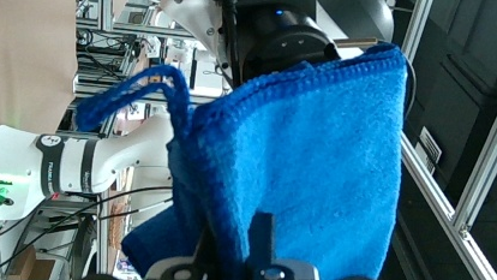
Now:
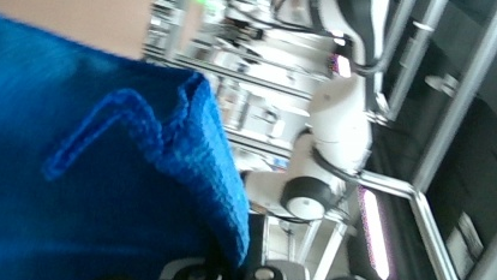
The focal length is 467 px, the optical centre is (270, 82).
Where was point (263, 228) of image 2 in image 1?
moved
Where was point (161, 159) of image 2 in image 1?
moved
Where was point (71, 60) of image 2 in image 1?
moved
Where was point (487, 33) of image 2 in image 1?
out of view
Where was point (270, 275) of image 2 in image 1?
on the gripper
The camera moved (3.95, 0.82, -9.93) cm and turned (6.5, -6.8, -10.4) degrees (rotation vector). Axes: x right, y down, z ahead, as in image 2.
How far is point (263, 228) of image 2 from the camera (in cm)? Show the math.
Same point in image 1: it moved, so can't triangulate
Estimated depth ≈ 14.9 cm
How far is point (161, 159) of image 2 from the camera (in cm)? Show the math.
Same point in image 1: it moved, so can't triangulate
Estimated depth ≈ 12.1 cm
